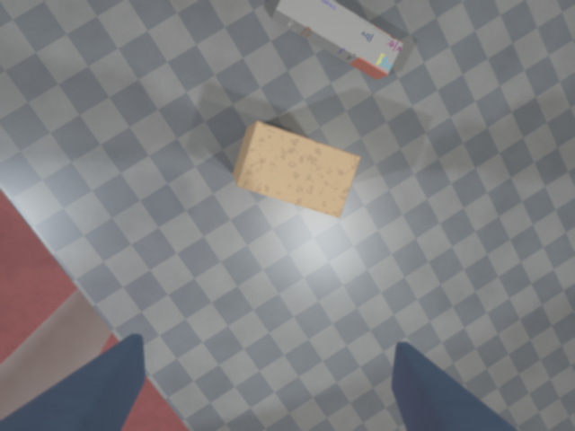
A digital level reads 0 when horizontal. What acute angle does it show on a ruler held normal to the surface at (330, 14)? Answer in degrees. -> approximately 90 degrees
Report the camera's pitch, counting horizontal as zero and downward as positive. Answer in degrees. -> approximately 77 degrees
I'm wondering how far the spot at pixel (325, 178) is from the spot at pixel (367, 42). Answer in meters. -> approximately 0.126 m
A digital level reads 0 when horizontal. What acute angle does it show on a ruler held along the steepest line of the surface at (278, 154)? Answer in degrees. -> approximately 0 degrees
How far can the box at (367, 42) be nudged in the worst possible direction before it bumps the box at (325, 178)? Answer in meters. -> approximately 0.069 m
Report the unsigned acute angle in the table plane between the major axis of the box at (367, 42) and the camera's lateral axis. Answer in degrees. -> approximately 27 degrees
